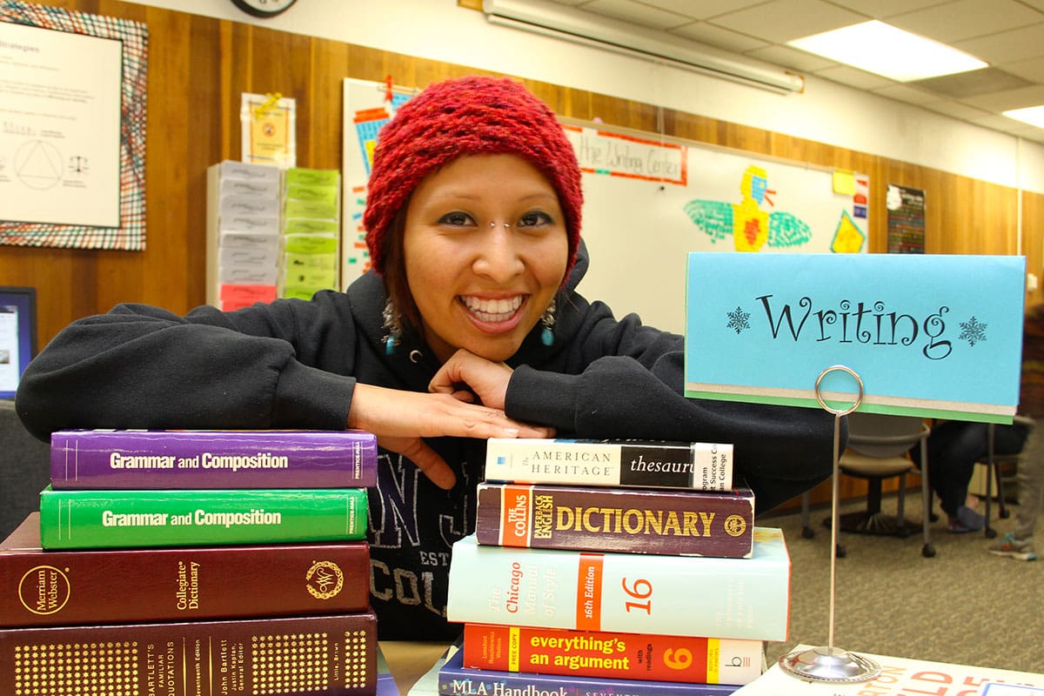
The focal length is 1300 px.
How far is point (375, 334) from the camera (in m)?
1.336
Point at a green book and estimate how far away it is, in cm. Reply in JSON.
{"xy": [199, 518], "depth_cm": 91.7}
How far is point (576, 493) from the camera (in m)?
0.950
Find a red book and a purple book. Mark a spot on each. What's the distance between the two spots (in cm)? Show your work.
Red book: pixel (612, 654), depth: about 94.3 cm
Purple book: pixel (210, 458), depth: about 92.6 cm
Gap in the image plane: about 32.1 cm
Depth gap = 94.3 - 92.6 = 1.7 cm
Straight-line distance = sqrt(gap in the image plane^2 + depth gap^2) = sqrt(32.1^2 + 1.7^2) = 32.1 cm
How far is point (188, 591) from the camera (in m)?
0.910
